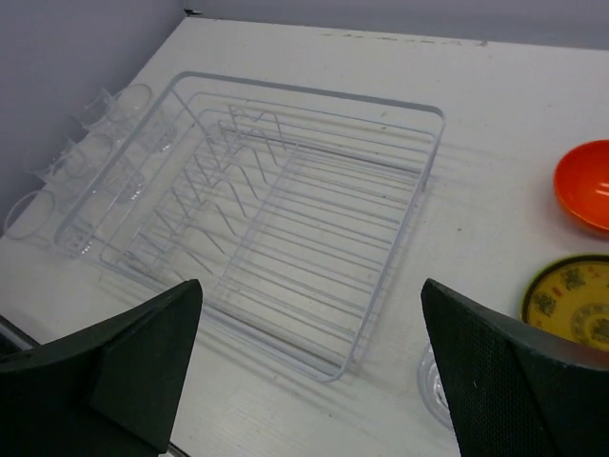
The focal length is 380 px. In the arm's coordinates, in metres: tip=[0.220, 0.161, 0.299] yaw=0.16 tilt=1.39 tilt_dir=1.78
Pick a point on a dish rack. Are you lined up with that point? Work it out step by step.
Dish rack: pixel (278, 200)
Going straight down, the gripper lands at: (381, 379)
Offset right in the image ≈ -0.124 m
Offset up in the image ≈ 0.246 m
Image right, in the arm's axes = (cos(yaw), sin(yaw)) = (cos(0.16), sin(0.16)) = (0.987, 0.159)
Image up, in the arm's axes = (-sin(yaw), cos(yaw)) = (-0.159, 0.987)
Move = offset right · image right + offset up · image up = -0.124 · (0.987, 0.159) + 0.246 · (-0.159, 0.987) = (-0.162, 0.223) m
Goal = tip + move = (0.220, 0.161) + (-0.162, 0.223) = (0.058, 0.384) m
Distance to move = √((-0.162)² + 0.223²) = 0.276 m
Lined up (within 0.02 m)? 0.276 ≥ 0.02, so no
